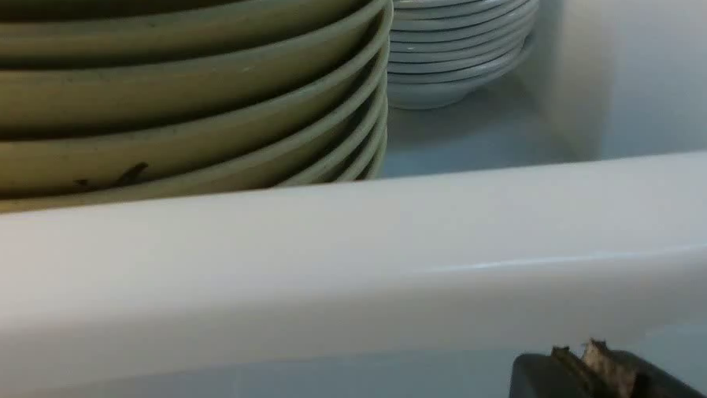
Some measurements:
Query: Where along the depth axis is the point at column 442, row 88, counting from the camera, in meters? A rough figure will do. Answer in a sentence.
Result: Relative to the camera, the point at column 442, row 88 sits at a depth of 0.40 m.
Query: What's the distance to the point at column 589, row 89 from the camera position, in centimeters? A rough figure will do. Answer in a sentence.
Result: Along the camera's viewing axis, the point at column 589, row 89 is 37 cm out.
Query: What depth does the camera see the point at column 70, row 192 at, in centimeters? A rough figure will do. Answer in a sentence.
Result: Measured from the camera, the point at column 70, row 192 is 15 cm away.
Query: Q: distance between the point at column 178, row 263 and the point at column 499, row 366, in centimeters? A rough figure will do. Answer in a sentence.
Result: As the crow flies, the point at column 178, row 263 to the point at column 499, row 366 is 19 cm.
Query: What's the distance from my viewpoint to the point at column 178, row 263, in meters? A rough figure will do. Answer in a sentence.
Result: The point at column 178, row 263 sits 0.12 m from the camera.
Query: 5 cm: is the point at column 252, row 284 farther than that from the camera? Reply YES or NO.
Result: YES.
